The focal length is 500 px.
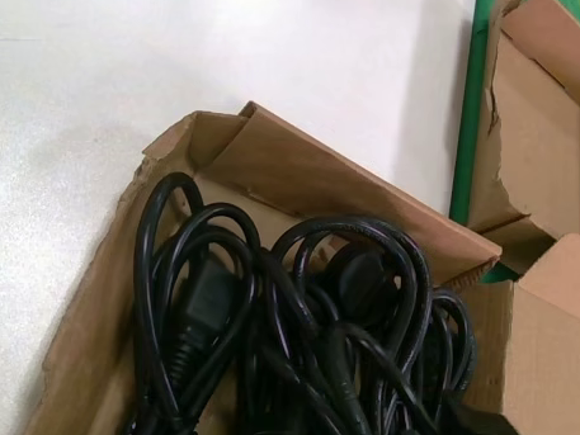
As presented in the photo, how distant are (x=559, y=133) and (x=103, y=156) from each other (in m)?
0.413

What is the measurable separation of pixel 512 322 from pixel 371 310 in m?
0.101

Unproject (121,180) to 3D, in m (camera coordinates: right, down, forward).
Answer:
(-0.083, -0.018, 0.255)

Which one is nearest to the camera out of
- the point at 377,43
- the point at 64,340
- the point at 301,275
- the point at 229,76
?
the point at 64,340

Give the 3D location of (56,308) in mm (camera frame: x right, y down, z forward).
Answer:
(-101, 40, 224)

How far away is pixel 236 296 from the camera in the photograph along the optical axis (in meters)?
0.234

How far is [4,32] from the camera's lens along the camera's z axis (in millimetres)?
253

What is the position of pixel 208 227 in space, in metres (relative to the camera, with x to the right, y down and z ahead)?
(-0.038, 0.005, 0.240)

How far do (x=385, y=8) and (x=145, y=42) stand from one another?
0.205 meters

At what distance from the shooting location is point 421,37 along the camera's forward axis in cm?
40.9

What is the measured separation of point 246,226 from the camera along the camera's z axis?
0.811 feet

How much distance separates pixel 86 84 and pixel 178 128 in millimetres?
73

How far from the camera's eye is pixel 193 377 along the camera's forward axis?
0.213m

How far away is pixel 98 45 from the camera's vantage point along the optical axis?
273 mm

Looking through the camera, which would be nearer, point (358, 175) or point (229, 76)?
point (358, 175)

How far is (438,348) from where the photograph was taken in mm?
250

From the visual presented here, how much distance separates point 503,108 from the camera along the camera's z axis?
1.394 ft

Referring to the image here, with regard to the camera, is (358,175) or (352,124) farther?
(352,124)

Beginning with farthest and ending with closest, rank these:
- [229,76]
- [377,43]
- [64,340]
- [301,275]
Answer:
1. [377,43]
2. [229,76]
3. [301,275]
4. [64,340]

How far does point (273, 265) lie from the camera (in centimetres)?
22.0

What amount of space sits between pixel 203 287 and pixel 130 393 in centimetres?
5.5

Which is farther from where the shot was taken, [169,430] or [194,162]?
[194,162]

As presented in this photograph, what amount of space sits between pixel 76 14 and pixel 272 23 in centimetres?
12.0
